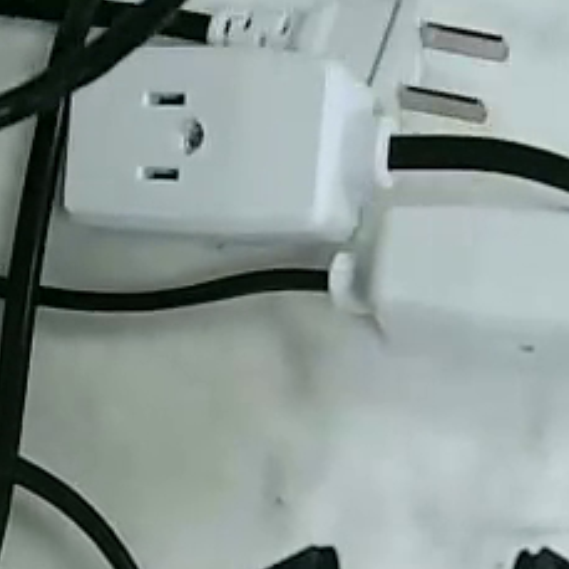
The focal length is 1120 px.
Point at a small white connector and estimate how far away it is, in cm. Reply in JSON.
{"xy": [234, 145], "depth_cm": 18.2}
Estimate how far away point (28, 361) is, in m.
0.198
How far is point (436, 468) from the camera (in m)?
0.198
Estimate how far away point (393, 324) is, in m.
0.176
